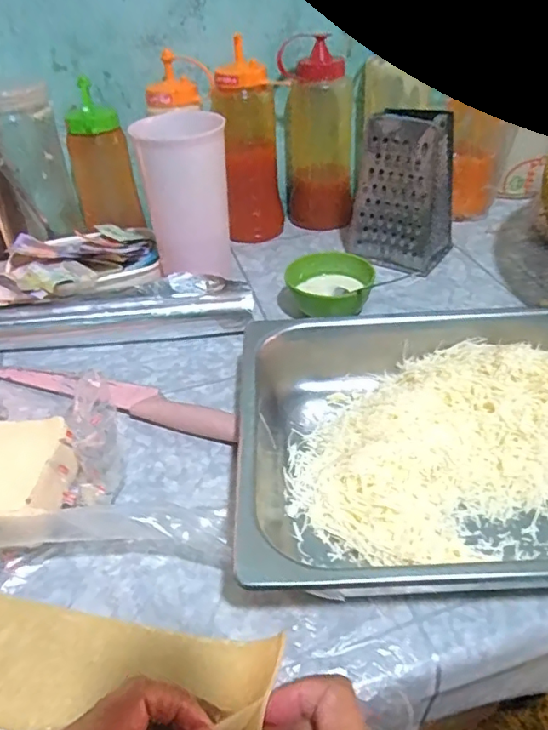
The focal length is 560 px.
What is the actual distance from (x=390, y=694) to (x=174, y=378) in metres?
0.323

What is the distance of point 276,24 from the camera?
26.35 inches

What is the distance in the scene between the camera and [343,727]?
10.21 inches

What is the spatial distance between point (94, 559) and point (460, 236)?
0.586 metres

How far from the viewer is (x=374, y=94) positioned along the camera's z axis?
2.287 ft

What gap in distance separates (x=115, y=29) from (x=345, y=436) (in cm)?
52.7

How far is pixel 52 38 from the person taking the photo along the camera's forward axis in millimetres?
612

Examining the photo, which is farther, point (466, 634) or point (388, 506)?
point (388, 506)

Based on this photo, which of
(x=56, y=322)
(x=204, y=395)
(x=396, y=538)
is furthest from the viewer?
(x=56, y=322)

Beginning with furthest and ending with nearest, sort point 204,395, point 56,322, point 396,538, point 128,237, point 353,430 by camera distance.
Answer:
point 128,237, point 56,322, point 204,395, point 353,430, point 396,538

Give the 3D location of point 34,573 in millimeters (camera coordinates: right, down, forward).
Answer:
(-160, 140, 372)

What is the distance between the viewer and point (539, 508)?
1.273 feet

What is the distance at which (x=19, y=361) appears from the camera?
565 millimetres

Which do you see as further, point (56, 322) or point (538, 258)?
point (538, 258)

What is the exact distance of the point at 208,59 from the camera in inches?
26.46

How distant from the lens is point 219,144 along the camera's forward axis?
519mm

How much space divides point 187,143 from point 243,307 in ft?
0.529

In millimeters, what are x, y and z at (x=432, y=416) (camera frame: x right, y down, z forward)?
(118, 38, 414)

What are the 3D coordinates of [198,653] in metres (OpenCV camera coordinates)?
(-0.043, 0.167, 0.321)

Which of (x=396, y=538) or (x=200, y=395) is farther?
(x=200, y=395)

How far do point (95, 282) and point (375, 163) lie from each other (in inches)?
13.12

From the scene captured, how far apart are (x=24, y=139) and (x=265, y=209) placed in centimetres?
30.5

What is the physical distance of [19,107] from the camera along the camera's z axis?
59.0cm
